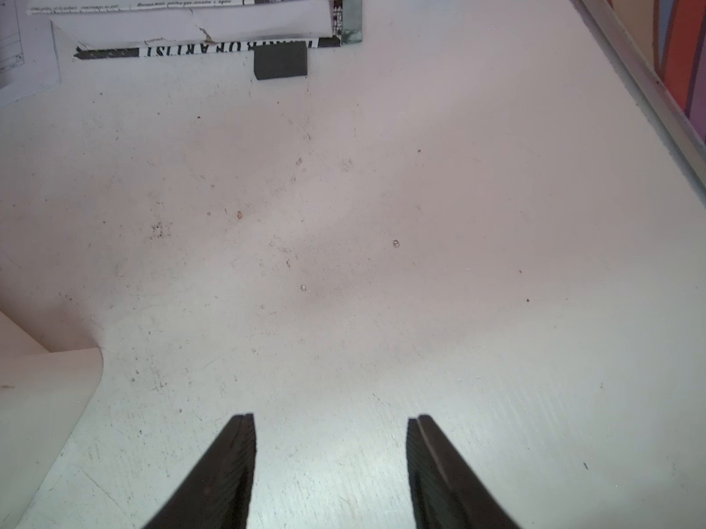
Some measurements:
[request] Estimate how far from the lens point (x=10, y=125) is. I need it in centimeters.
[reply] Somewhere near 25.5 cm.
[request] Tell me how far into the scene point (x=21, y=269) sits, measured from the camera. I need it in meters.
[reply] Its depth is about 0.234 m.
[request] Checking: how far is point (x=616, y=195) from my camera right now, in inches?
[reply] Approximately 9.1 in.
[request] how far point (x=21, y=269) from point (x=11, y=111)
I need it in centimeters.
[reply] Roughly 14.2 cm.
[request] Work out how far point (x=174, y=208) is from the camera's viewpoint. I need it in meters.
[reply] 0.239 m.
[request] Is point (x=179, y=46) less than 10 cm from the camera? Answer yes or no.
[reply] no
